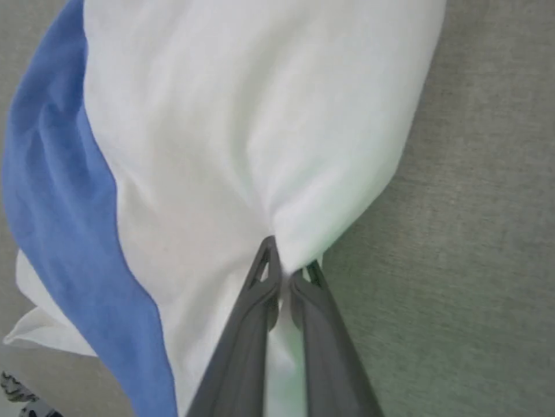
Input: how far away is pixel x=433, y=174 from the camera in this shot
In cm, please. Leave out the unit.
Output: 11.2
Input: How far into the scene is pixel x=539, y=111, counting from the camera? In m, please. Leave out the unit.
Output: 0.102
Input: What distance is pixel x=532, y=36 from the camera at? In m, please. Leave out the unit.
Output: 0.106
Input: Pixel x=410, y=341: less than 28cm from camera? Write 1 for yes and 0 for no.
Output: 1
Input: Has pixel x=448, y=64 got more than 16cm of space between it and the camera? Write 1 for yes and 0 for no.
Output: 0
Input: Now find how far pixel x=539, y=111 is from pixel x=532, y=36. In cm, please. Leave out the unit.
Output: 3.3
